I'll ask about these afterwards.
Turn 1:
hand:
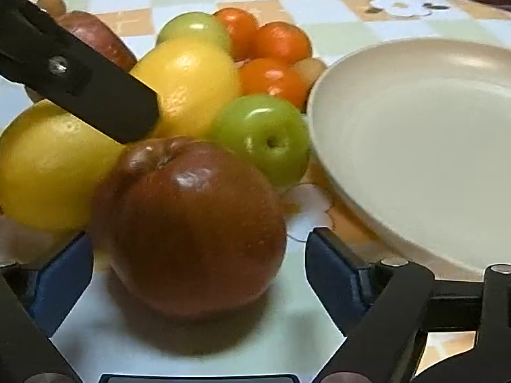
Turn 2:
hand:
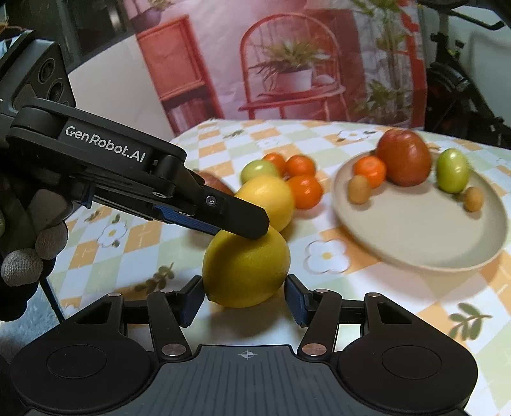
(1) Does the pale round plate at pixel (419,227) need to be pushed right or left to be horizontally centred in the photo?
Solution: Left.
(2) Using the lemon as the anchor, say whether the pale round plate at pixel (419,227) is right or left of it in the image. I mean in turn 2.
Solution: Right.
